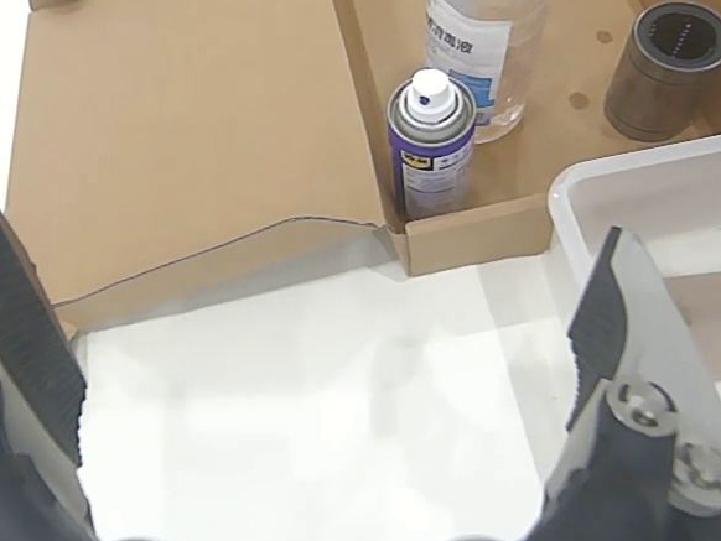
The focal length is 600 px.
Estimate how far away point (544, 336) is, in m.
0.328
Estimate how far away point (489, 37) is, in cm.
29.5
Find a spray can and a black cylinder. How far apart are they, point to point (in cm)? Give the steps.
Spray can: at (435, 144), depth: about 28.9 cm
Black cylinder: at (668, 71), depth: about 31.1 cm
Offset in the image plane: about 13.6 cm
Depth offset = 31.1 - 28.9 = 2.2 cm
Distance = sqrt(offset in the image plane^2 + depth offset^2) = sqrt(13.6^2 + 2.2^2) = 13.8 cm
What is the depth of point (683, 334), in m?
0.095
